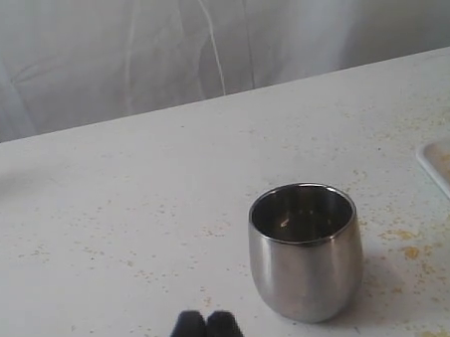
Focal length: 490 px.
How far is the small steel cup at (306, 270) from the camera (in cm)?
32.3
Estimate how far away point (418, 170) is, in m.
0.456
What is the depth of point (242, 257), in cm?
39.2
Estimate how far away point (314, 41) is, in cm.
74.8
